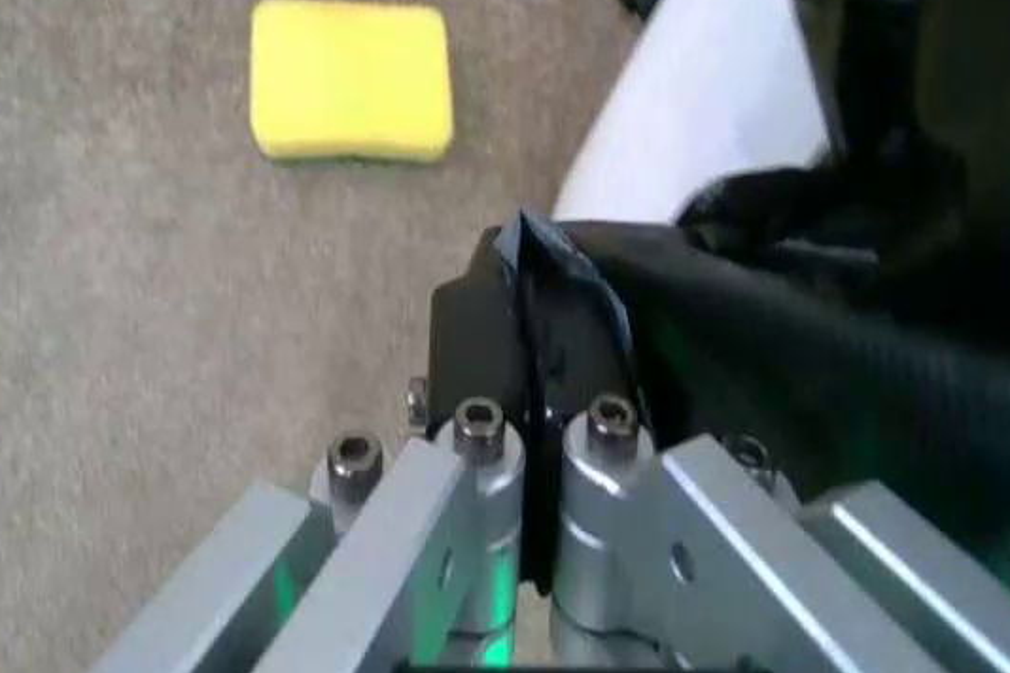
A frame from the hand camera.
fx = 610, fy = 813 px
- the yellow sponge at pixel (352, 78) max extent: 11.3 centimeters
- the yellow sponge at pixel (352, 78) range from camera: 34.9 centimeters
